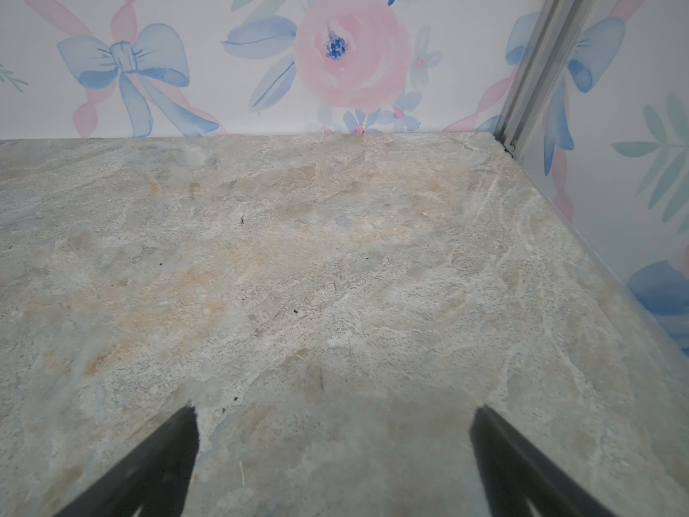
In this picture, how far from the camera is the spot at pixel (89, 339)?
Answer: 0.196 m
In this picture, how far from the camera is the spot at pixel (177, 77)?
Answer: 0.345 m
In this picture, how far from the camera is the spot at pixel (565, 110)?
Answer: 0.350 m
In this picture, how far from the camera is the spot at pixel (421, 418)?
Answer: 0.171 m
